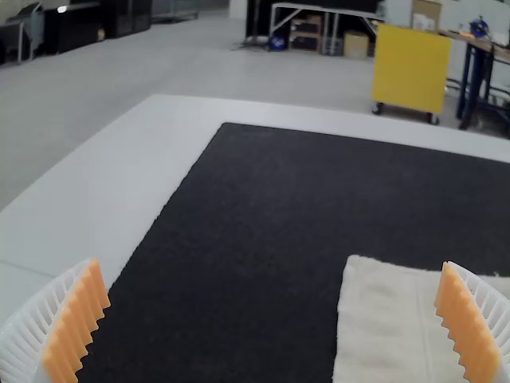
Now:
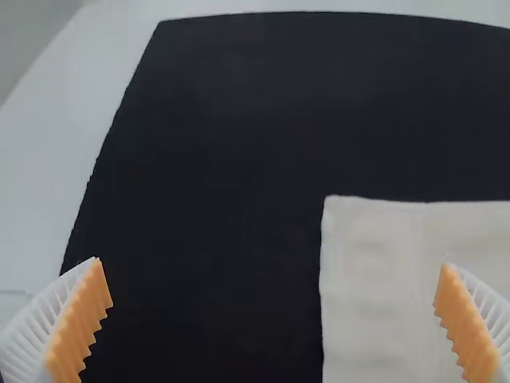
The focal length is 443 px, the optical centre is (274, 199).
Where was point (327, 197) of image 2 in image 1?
[349, 256]
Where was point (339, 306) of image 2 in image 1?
[353, 321]
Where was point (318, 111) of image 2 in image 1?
[349, 204]
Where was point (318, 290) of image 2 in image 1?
[336, 310]
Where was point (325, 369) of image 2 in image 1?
[337, 358]
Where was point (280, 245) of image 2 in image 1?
[310, 279]
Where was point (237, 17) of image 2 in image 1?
[290, 132]
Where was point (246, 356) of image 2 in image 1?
[275, 342]
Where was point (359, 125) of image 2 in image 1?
[381, 217]
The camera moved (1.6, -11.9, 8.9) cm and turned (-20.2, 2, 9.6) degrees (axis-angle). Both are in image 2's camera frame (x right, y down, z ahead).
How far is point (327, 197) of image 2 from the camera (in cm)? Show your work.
In image 1: (349, 256)
Lens distortion: small
With the camera's turn undone = (349, 256) rotated by (20.2, -2, -9.6) degrees = (330, 86)
Parallax in y = 86 - 197 = -111 px
Pixels from centre = 86 - 199 = -113 px
Depth = (focal length * move down - pixels from centre * move ahead) / parallax = (443 * (-11.9) - (-113) * 8.9) / (-111) = (-5271.7 - (-1005.7)) / (-111) = -4266 / (-111) = 38.4 cm
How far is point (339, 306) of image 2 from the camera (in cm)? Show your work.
In image 1: (353, 321)
Lens distortion: too large to triangulate
Depth by eye ≈ 31.6 cm
